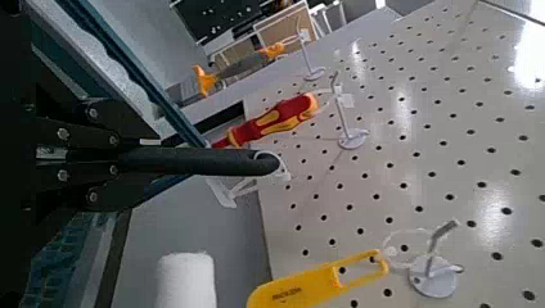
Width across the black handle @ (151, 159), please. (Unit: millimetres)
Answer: Maybe 12mm.
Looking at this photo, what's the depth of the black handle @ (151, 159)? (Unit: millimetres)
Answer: Approximately 126mm.
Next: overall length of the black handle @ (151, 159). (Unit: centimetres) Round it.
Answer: around 7cm
